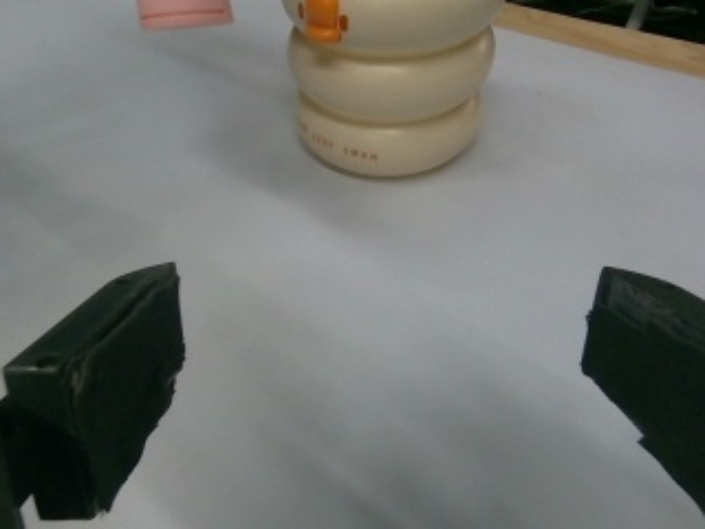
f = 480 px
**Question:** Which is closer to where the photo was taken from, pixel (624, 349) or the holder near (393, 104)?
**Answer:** pixel (624, 349)

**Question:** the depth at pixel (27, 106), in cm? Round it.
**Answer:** about 31 cm

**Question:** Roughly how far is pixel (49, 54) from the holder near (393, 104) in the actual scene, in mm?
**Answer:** about 308 mm

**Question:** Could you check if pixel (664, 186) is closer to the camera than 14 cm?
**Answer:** no

